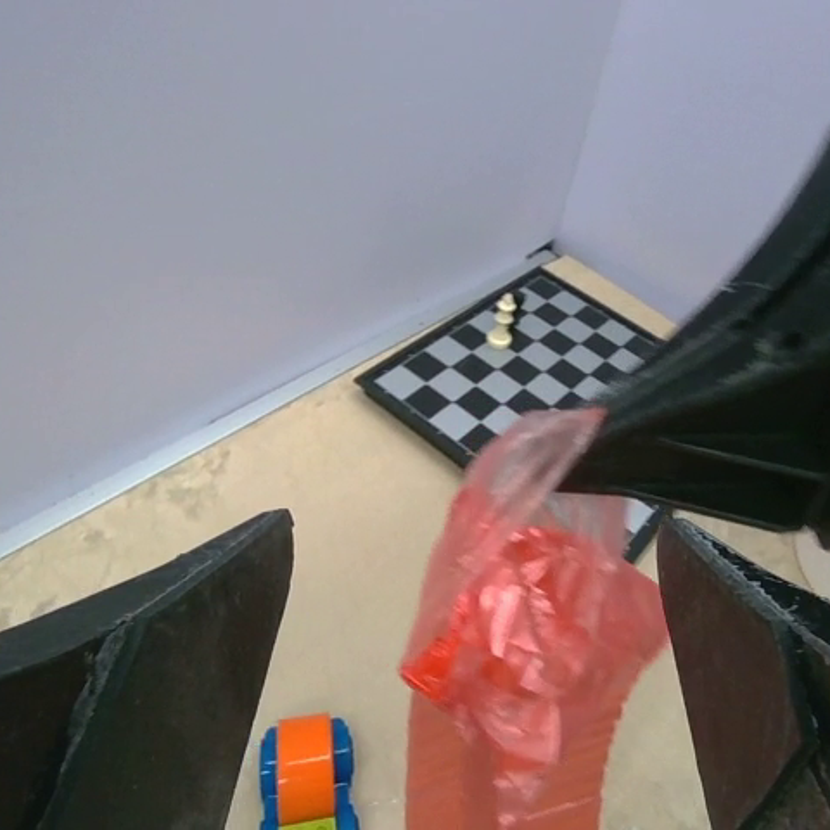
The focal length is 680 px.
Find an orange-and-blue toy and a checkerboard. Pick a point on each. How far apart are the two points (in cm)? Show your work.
Orange-and-blue toy: pixel (305, 770), depth: about 39.2 cm
Checkerboard: pixel (459, 389), depth: about 68.1 cm
Offset in the image plane: about 24.6 cm
Depth offset = 68.1 - 39.2 = 28.9 cm
Distance = sqrt(offset in the image plane^2 + depth offset^2) = sqrt(24.6^2 + 28.9^2) = 38.0 cm
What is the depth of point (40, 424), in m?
0.504
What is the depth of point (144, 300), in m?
0.513
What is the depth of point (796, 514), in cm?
19.5
